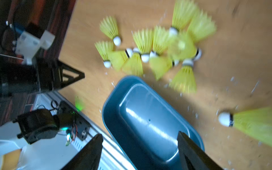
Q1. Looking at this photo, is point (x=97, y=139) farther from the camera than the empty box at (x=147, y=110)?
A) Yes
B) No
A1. B) No

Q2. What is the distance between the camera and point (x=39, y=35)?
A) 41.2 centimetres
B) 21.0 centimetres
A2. B) 21.0 centimetres

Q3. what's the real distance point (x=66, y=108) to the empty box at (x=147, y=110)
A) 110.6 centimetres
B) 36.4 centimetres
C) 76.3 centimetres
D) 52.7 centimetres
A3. B) 36.4 centimetres

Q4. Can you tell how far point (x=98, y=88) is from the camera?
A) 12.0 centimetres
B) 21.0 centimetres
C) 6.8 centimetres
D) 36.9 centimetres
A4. D) 36.9 centimetres

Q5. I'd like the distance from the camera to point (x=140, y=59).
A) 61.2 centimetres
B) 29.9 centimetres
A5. B) 29.9 centimetres

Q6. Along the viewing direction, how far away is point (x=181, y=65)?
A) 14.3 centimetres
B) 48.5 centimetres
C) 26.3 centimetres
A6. C) 26.3 centimetres

